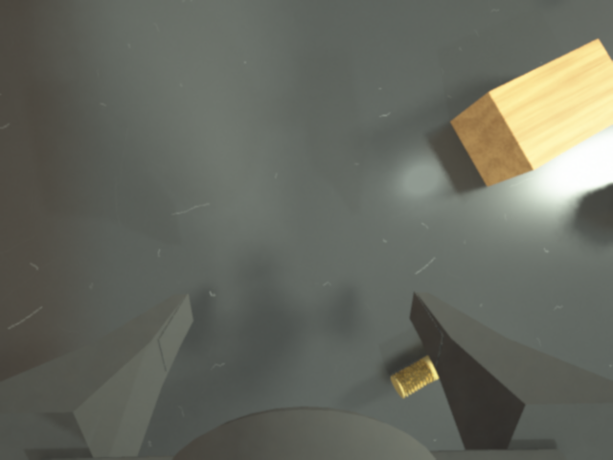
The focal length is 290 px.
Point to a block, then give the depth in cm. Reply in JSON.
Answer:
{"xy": [539, 114], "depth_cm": 16.1}

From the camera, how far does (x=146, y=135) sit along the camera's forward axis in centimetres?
15.8

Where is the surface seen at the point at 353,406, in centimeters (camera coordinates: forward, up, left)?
(15.6, -9.6, -2.6)

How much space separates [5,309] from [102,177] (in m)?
0.076

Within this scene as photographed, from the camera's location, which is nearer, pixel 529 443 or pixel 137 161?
pixel 529 443

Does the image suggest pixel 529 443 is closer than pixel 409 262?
Yes

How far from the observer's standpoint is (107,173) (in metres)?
0.152

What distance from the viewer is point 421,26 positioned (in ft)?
0.643

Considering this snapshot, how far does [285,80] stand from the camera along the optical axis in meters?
0.175

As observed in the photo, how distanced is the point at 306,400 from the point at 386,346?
5.3 cm

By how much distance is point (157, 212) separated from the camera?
6.05 inches

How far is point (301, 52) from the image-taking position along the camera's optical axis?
0.589 ft

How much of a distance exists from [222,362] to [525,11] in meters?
0.315

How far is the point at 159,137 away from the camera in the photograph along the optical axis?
0.159m

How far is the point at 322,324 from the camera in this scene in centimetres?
15.9

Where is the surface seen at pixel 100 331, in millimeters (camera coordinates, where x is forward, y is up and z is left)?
(142, -50, 102)

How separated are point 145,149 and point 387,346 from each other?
0.572 feet

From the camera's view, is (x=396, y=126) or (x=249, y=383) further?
(x=396, y=126)
